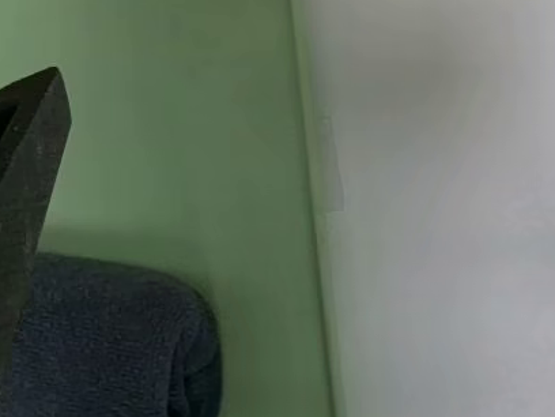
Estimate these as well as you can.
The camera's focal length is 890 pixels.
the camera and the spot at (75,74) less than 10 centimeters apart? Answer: no
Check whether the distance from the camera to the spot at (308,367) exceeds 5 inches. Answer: yes
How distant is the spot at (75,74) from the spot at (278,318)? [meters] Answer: 0.110 meters
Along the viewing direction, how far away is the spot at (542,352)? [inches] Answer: 10.7 inches
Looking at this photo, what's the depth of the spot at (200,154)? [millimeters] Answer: 298 millimeters
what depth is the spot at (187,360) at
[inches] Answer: 10.7 inches
